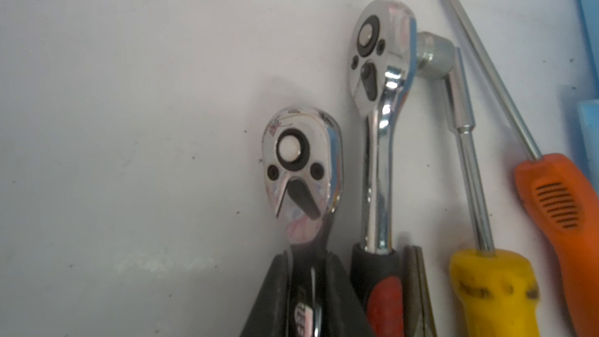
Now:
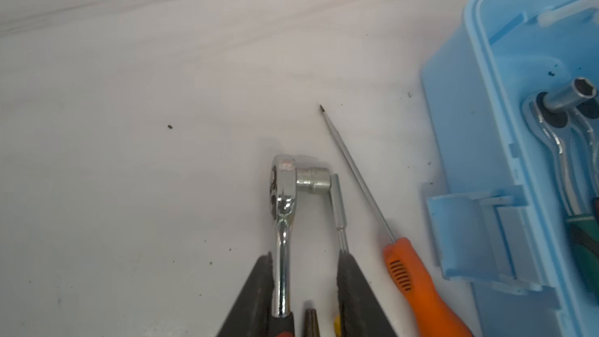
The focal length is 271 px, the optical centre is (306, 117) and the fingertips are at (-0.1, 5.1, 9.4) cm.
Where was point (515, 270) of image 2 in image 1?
out of view
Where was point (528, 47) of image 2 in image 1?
out of view
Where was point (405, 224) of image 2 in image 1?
[541, 139]
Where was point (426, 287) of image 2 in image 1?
out of view
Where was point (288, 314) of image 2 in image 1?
[390, 250]
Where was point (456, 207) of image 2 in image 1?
out of view
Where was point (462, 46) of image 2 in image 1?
out of view
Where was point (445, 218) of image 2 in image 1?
out of view
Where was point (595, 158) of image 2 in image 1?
out of view
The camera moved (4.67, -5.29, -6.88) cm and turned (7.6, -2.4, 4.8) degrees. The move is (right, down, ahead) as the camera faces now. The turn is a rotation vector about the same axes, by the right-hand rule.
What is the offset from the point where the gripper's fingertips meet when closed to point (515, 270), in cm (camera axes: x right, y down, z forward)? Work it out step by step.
Match in image 1: out of view, so can't triangulate
Estimated depth ≈ 13.3 cm
Right of the camera ≈ 10.3 cm
Down from the camera ≈ 7.1 cm
Offset = (right, down, depth) − fingertips = (10.3, 7.1, 13.3) − (-0.1, 5.1, 9.4) = (10.4, 2.0, 3.9) cm
Is that point where the fingertips would close? no
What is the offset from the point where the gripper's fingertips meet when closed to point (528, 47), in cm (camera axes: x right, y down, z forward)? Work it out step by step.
Match in image 1: out of view, so can't triangulate
Estimated depth ≈ 22.7 cm
Right of the camera ≈ 18.6 cm
Down from the camera ≈ -5.5 cm
Offset = (right, down, depth) − fingertips = (18.6, -5.5, 22.7) − (-0.1, 5.1, 9.4) = (18.7, -10.6, 13.3) cm
Is that point where the fingertips would close? no
